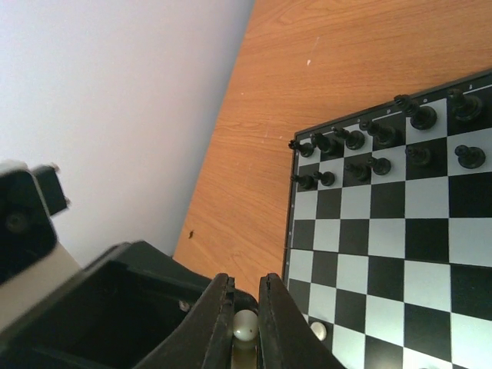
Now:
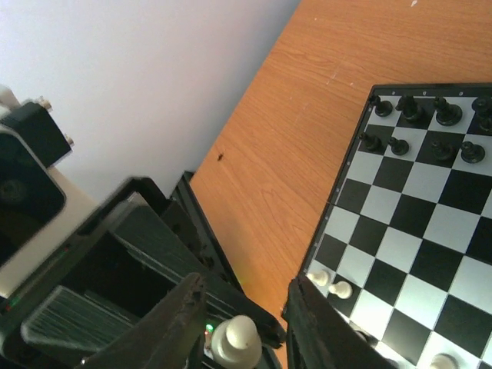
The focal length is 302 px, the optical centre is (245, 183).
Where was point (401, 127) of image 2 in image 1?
[324, 161]
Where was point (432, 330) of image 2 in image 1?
[403, 346]
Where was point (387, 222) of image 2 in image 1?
[337, 250]
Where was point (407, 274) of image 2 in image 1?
[366, 295]
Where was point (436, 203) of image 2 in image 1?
[368, 219]
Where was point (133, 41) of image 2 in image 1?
[88, 150]
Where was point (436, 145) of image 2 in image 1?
[348, 168]
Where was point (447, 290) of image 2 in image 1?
[402, 299]
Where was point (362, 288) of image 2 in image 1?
[333, 324]
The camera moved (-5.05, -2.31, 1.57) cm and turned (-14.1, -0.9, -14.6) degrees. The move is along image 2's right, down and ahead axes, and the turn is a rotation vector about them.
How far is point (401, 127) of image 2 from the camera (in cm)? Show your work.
Same point in image 1: (324, 161)
Lens distortion: small
With the camera's turn undone = (324, 161) rotated by (14.1, 0.9, 14.6) degrees = (345, 107)
Shift in x = 345 - 401 = -56 px
Pixels from centre = 345 - 245 = 100 px
Depth = (focal length * move right - pixels from centre * move ahead) / shift = (302 * (-5.05) - 100 * 1.57) / (-56) = (-1525.1 - 157) / (-56) = -1682.1 / (-56) = 30.0 cm
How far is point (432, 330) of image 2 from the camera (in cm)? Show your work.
Same point in image 1: (403, 346)
Lens distortion: small
With the camera's turn undone = (403, 346) rotated by (14.1, 0.9, 14.6) degrees = (359, 292)
Shift in x = 359 - 432 = -73 px
Pixels from centre = 359 - 245 = 114 px
Depth = (focal length * move right - pixels from centre * move ahead) / shift = (302 * (-5.05) - 114 * 1.57) / (-73) = (-1525.1 - 178.98) / (-73) = -1704.08 / (-73) = 23.3 cm
